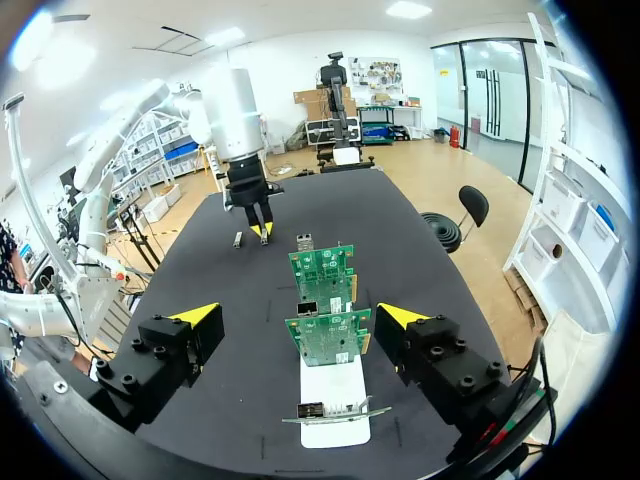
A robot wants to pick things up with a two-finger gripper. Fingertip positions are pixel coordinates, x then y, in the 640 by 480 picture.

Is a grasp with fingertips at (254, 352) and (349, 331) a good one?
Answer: No

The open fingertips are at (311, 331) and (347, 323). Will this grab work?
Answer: No

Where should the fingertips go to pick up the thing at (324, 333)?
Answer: [[279, 335], [378, 316]]

